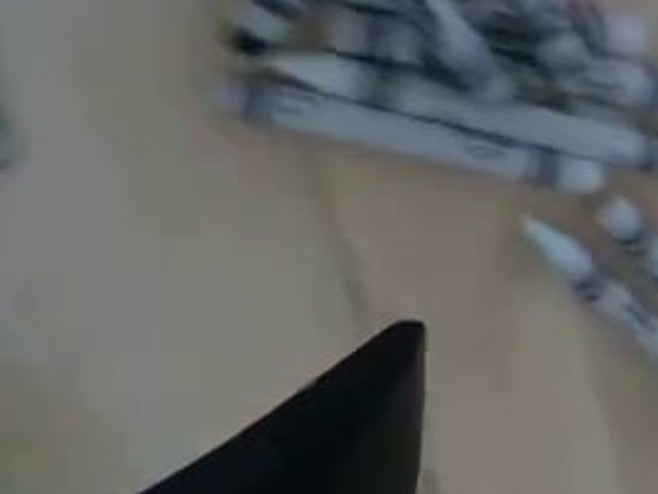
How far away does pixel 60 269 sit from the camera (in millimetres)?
177

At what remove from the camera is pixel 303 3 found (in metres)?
0.16

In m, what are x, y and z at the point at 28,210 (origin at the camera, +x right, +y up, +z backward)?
(-0.059, 0.008, -0.173)

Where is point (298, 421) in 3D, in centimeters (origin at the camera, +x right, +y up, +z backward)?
(-0.2, -1.6, -7.6)

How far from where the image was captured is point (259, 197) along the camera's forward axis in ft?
0.56

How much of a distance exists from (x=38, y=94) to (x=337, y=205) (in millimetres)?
62

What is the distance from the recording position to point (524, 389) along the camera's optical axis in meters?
0.19

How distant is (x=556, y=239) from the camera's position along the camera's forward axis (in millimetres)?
168

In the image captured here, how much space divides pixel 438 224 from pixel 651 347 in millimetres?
59

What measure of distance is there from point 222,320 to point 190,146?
3.8 centimetres

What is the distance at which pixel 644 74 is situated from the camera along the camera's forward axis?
15.6 centimetres

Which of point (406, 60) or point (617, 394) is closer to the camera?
point (406, 60)

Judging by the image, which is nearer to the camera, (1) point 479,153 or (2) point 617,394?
(1) point 479,153

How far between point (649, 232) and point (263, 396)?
0.308 feet

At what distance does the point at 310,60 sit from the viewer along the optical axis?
16.2 cm

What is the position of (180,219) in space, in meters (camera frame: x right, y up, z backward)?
(-0.030, 0.006, -0.174)

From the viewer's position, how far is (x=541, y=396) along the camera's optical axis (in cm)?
18.6

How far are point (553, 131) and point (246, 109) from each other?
0.06 m

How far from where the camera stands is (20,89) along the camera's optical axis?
166 mm

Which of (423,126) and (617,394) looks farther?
(617,394)

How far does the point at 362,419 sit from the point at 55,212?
0.380ft
